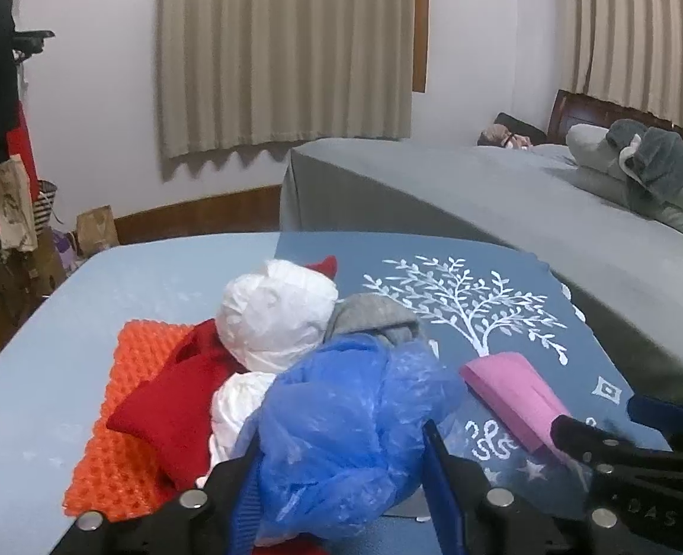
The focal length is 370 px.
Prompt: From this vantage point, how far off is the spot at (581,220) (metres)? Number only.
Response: 0.80

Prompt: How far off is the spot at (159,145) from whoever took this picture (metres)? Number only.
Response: 1.73

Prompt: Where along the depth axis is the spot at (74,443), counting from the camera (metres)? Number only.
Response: 0.16

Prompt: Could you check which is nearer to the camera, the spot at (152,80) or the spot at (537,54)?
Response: spot at (152,80)

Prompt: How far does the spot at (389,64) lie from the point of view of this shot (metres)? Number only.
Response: 2.03

